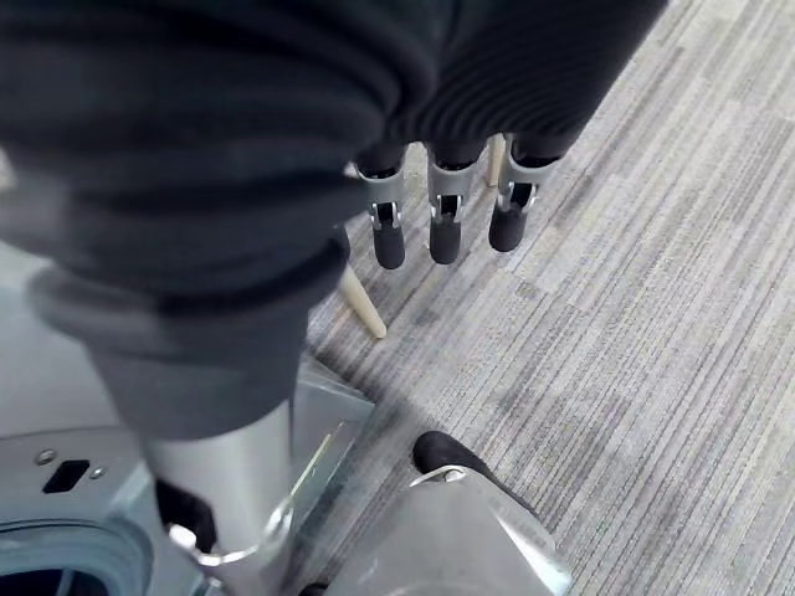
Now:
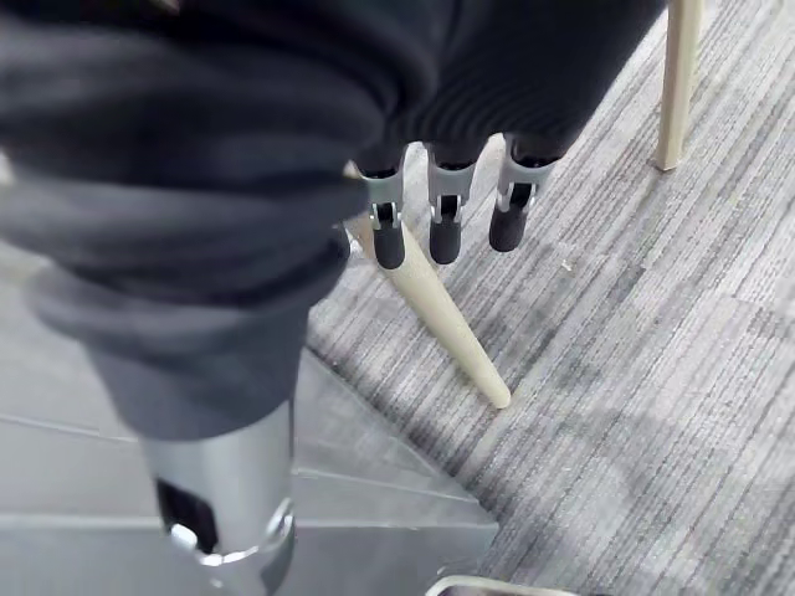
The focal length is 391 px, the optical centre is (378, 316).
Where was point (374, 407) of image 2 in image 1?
hidden
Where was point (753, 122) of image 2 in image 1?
hidden
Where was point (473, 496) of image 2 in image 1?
[360, 391]
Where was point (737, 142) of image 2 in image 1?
hidden
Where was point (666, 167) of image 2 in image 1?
[489, 183]
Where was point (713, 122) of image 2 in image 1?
hidden
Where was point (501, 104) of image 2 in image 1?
on the gripper
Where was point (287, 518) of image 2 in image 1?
on the gripper
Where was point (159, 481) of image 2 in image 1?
on the gripper
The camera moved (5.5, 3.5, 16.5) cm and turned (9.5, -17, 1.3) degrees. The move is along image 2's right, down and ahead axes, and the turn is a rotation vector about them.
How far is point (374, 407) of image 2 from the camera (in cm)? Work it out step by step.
Match in image 1: hidden, so can't triangulate
Estimated depth ≈ 43.8 cm
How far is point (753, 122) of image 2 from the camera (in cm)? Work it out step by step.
Match in image 1: hidden, so can't triangulate
Estimated depth ≈ 38.6 cm
